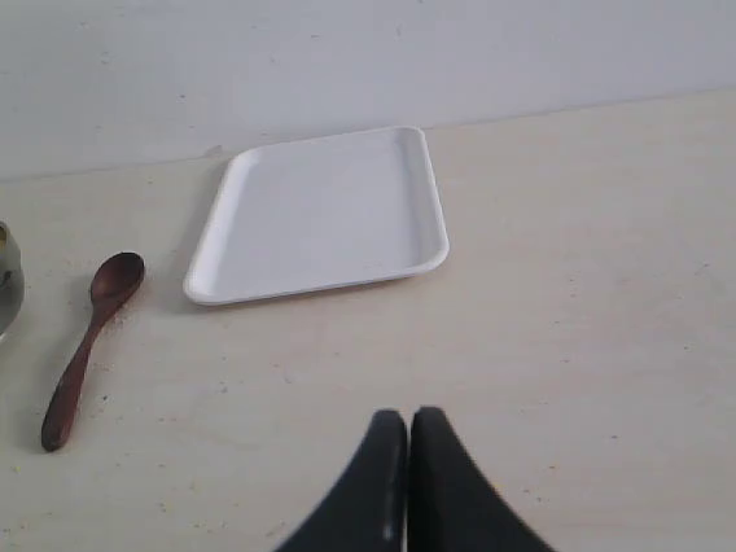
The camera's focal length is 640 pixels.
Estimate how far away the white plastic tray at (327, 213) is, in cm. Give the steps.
Actual size ≈ 19.4 cm
Edges: (203, 231), (437, 196)
Size in the image = √((437 − 203)² + (231 − 196)²) = 237 px
Distance = focal length × actual size / size in the image = 640 × 19.4 / 237 = 52.4 cm
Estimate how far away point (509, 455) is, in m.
0.323
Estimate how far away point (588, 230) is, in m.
0.476
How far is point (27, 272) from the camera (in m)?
0.529
